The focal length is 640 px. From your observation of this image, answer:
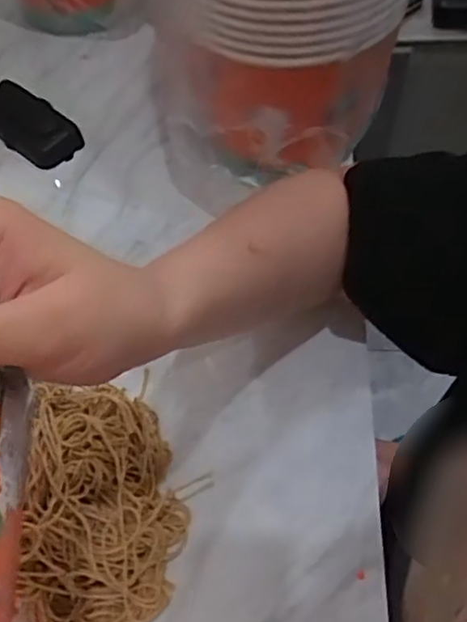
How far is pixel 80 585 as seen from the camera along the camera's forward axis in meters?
0.37

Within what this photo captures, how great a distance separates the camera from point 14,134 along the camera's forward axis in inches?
22.85

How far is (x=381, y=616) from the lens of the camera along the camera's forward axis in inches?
14.89

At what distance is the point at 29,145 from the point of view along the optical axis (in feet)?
1.89

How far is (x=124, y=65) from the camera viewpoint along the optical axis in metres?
0.63

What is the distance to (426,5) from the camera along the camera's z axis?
2.372ft

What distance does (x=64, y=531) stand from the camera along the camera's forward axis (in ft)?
1.20

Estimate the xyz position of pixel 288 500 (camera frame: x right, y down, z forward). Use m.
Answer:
(0.036, 0.124, 0.417)

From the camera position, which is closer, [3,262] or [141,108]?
[3,262]

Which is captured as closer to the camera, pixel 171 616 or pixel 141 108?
pixel 171 616

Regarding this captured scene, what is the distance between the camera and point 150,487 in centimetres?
41.6

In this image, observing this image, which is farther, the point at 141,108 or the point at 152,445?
the point at 141,108

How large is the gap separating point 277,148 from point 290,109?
34 mm

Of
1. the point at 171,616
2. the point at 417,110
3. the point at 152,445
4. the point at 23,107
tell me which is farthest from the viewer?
the point at 417,110

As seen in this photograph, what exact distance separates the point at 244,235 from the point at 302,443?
162mm

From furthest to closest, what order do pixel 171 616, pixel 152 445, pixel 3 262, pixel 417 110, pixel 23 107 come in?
pixel 417 110
pixel 23 107
pixel 152 445
pixel 171 616
pixel 3 262

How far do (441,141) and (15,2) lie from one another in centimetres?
52.3

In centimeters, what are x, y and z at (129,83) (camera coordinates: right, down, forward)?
(-10.0, -21.7, 62.0)

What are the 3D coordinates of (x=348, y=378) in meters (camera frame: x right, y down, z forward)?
(0.082, 0.048, 0.463)

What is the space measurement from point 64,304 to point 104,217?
0.34m

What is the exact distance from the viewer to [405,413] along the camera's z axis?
1125 mm

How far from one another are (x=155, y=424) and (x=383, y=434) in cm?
78.0

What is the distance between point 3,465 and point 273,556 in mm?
230
